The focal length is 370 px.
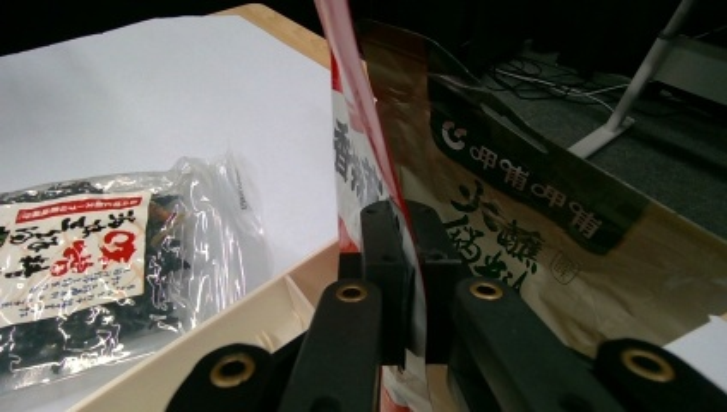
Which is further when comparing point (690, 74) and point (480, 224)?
point (690, 74)

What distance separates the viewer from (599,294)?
4.78 inches

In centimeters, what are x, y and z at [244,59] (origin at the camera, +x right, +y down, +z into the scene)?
(-15.5, -19.2, 48.5)

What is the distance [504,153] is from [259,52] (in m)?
0.461

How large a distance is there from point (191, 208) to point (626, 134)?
5.667ft

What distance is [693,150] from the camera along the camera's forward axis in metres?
1.435

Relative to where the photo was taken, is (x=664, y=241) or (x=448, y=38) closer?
(x=664, y=241)

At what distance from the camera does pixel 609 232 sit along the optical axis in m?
0.105

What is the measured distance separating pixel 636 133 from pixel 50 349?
186.7cm

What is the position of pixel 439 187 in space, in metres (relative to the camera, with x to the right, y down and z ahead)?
(0.032, -0.008, 0.155)

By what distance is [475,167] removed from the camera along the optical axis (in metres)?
0.136

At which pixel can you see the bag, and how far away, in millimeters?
(479,181), 138 millimeters

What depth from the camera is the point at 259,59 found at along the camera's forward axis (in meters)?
0.485

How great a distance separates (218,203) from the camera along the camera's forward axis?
0.995 ft

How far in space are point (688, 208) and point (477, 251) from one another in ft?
4.884

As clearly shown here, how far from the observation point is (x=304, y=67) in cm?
47.2

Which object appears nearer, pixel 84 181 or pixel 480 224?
pixel 480 224

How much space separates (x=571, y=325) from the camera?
129 millimetres
